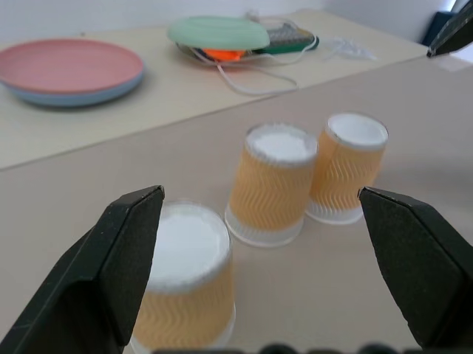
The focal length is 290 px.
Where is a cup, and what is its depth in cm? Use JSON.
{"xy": [353, 138], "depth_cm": 23.1}
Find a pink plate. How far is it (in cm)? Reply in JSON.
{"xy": [102, 68], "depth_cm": 44.5}
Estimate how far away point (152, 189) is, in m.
0.093
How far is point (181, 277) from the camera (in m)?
0.129
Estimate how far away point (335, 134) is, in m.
0.233
